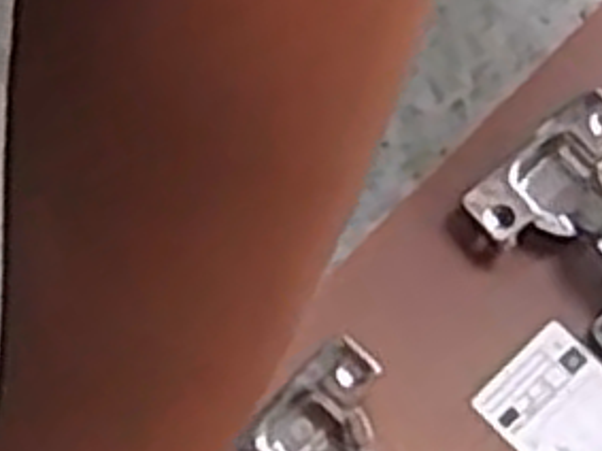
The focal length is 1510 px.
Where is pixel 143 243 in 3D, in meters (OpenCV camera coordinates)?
(-0.027, 0.003, 0.270)

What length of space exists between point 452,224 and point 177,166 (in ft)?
0.83

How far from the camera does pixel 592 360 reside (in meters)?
0.49

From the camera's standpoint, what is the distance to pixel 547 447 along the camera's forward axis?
480 mm

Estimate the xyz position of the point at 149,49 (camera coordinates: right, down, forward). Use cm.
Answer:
(-2.4, -2.8, 24.9)

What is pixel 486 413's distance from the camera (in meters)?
0.49

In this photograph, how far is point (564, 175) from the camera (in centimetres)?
49.8

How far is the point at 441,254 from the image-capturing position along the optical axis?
0.50 metres

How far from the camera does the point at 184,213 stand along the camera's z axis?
259 millimetres

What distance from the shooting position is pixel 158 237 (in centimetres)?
26.6

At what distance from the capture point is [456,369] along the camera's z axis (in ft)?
1.61

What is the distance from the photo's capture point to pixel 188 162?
25.4 centimetres

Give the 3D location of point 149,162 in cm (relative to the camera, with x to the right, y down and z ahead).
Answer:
(-2.5, -1.0, 26.1)
